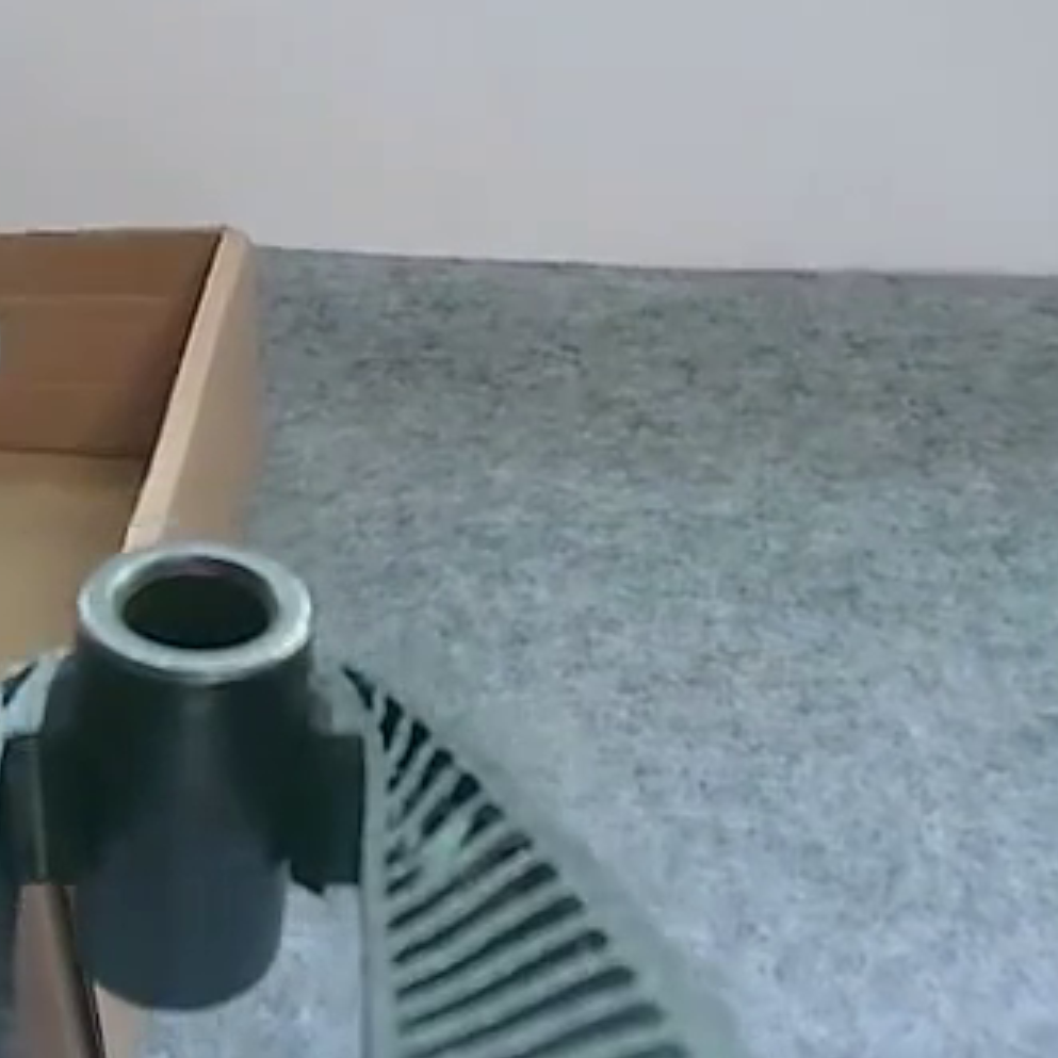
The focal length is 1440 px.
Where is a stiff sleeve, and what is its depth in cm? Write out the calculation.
Pixel: (180, 867)
Edges: (198, 544), (198, 1008)
Span in the image = 1008 - 544 = 464 px
Real span ≈ 4.0 cm
Distance = focal length × real span / span in the image = 1440 × 4.0 / 464 = 12.4 cm
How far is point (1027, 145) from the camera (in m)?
0.413
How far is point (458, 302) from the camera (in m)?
0.429
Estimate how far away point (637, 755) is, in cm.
28.5
